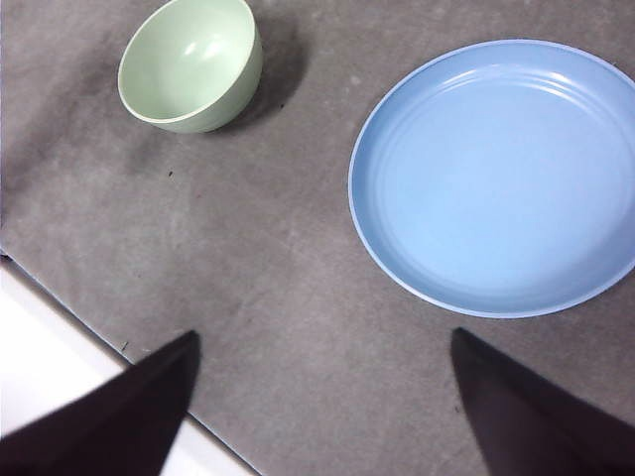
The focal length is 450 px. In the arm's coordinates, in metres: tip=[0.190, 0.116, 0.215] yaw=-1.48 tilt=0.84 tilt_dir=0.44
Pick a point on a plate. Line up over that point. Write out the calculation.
Plate: at (501, 174)
Going straight down, the gripper lands at: (430, 392)
Offset right in the picture ≈ 0.063 m
Offset up in the picture ≈ 0.144 m
Picture right, in the arm's axes = (cos(yaw), sin(yaw)) = (cos(-1.48), sin(-1.48)) = (0.091, -0.996)
Picture up, in the arm's axes = (-sin(yaw), cos(yaw)) = (0.996, 0.091)
Move = offset right × picture right + offset up × picture up = 0.063 × (0.091, -0.996) + 0.144 × (0.996, 0.091) = (0.149, -0.050) m
Goal = tip + move = (0.190, 0.116) + (0.149, -0.050) = (0.339, 0.066) m
Distance to move = √(0.149² + (-0.050)²) = 0.157 m
Lined up before moving (within 0.02 m)? 0.157 ≥ 0.02, so no
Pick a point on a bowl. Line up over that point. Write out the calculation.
Bowl: at (190, 64)
Going straight down, the gripper lands at: (430, 392)
Offset right in the picture ≈ -0.200 m
Offset up in the picture ≈ 0.305 m
Picture right, in the arm's axes = (cos(yaw), sin(yaw)) = (cos(-1.48), sin(-1.48)) = (0.091, -0.996)
Picture up, in the arm's axes = (-sin(yaw), cos(yaw)) = (0.996, 0.091)
Move = offset right × picture right + offset up × picture up = -0.200 × (0.091, -0.996) + 0.305 × (0.996, 0.091) = (0.286, 0.227) m
Goal = tip + move = (0.190, 0.116) + (0.286, 0.227) = (0.476, 0.343) m
Distance to move = √(0.286² + 0.227²) = 0.365 m
Lined up before moving (within 0.02 m)? 0.365 ≥ 0.02, so no
